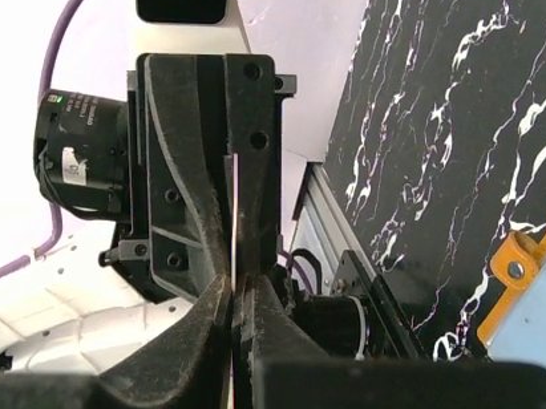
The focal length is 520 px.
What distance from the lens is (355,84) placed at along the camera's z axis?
0.62m

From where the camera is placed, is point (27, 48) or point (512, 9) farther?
point (27, 48)

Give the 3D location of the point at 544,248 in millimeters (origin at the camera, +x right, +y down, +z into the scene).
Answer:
(132, 22, 254)

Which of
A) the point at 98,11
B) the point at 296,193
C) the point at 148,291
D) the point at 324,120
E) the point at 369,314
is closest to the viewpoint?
the point at 148,291

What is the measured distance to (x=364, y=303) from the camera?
0.48 m

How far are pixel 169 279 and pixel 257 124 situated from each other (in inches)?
2.89

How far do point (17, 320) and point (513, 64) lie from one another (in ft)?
1.31

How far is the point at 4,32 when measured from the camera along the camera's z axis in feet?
1.98

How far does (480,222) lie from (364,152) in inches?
9.07

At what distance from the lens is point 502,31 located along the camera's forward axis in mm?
354

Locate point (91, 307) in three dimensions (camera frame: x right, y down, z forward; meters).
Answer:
(-0.140, 0.079, 0.395)

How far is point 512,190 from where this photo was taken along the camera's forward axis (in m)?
0.32

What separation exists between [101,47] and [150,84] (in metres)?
0.46

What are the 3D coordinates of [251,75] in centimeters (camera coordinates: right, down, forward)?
(-0.9, -5.6, 22.8)

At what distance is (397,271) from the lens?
453 millimetres

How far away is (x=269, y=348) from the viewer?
8.8cm

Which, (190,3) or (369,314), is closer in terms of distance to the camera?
(190,3)

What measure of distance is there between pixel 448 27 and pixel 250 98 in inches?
10.73

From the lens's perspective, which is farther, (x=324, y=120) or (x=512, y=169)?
(x=324, y=120)

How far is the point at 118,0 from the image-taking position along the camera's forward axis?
606 millimetres

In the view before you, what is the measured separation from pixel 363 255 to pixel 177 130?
0.36m

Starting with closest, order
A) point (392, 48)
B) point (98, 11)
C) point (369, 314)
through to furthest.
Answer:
point (369, 314) < point (392, 48) < point (98, 11)

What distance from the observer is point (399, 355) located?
1.386 feet
